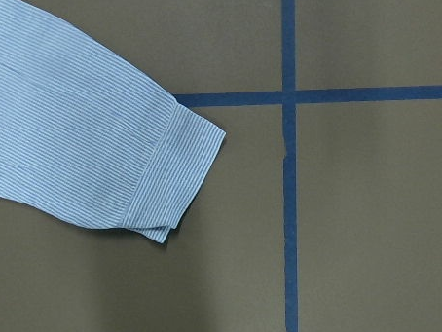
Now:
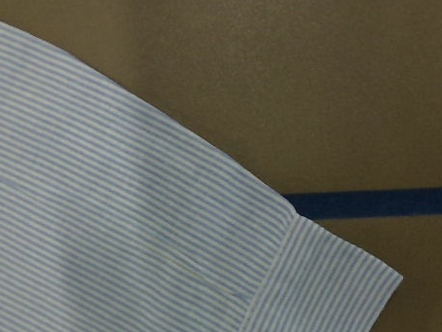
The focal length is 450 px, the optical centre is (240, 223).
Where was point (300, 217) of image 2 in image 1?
[178, 104]
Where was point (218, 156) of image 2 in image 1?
[141, 74]
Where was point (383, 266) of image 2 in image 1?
[217, 128]
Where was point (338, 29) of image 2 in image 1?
[199, 12]
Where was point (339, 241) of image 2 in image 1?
[197, 116]
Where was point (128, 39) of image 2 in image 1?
[98, 15]
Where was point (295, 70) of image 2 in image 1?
[178, 32]
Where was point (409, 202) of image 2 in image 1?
[232, 98]
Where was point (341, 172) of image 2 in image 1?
[200, 83]
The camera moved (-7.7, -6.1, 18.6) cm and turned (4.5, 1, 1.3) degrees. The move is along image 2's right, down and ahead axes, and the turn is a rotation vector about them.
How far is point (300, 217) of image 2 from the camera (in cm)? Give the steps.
Same point in image 1: (178, 104)
Lens distortion: small
Corrected for the turn = (178, 104) rotated by (-4.5, -1, -1.3) degrees = (169, 142)
Shift in x = 169 − 300 = -131 px
Pixels from centre = 169 − 240 = -71 px
Depth = (focal length × move right − pixels from centre × move ahead) ÷ shift = (450 × (-7.7) − (-71) × 18.6) ÷ (-131) = (-3465 − (-1320.6)) ÷ (-131) = -2144.4 ÷ (-131) = 16.4 cm
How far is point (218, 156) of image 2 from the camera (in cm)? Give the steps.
Same point in image 1: (141, 74)
Lens distortion: small
Corrected for the turn = (141, 74) rotated by (-4.5, -1, -1.3) degrees = (132, 114)
Shift in x = 132 − 218 = -86 px
Pixels from centre = 132 − 240 = -108 px
Depth = (focal length × move right − pixels from centre × move ahead) ÷ shift = (450 × (-7.7) − (-108) × 18.6) ÷ (-86) = (-3465 − (-2008.8)) ÷ (-86) = -1456.2 ÷ (-86) = 16.9 cm
